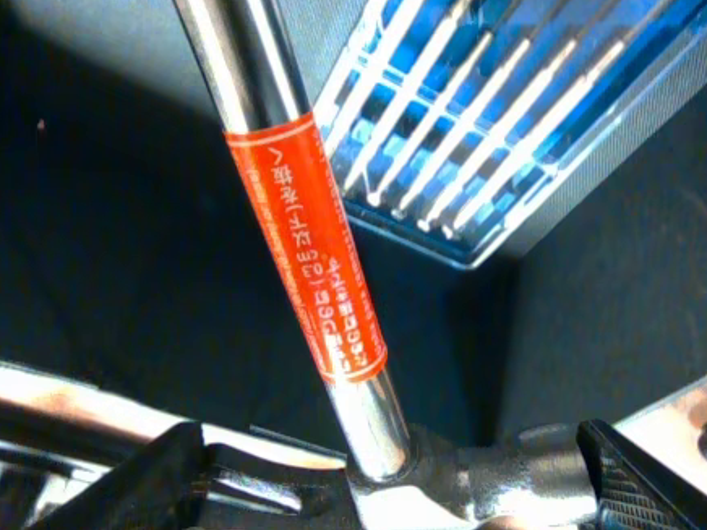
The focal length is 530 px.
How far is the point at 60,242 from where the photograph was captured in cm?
14.5

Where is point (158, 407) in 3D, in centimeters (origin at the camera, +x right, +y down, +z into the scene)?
(-4.9, 3.6, 13.4)

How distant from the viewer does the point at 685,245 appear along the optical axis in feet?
0.41

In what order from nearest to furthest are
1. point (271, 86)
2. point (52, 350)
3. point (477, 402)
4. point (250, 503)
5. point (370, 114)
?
point (271, 86)
point (250, 503)
point (52, 350)
point (370, 114)
point (477, 402)

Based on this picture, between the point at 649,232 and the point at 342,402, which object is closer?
the point at 342,402

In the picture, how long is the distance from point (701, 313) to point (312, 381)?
0.10 metres

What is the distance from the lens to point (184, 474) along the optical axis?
8.4 centimetres

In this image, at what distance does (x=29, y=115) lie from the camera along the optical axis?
16.2cm

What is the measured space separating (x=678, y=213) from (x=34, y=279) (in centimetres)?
16.6

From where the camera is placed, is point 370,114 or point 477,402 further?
point 477,402

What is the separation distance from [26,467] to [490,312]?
11.52 inches

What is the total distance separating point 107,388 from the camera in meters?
0.13

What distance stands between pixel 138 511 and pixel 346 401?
0.03 meters

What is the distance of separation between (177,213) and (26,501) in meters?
0.26

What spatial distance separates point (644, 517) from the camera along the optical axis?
0.06 metres

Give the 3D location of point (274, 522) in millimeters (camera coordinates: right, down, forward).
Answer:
(-13, 44, 91)

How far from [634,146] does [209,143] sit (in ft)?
0.43

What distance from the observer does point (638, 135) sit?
15.3 cm

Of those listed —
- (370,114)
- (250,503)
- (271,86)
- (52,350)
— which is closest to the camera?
(271,86)

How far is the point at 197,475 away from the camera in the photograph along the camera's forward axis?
0.295 ft

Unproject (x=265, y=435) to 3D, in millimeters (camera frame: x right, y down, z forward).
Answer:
(-23, 45, 141)

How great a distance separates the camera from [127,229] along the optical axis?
158mm
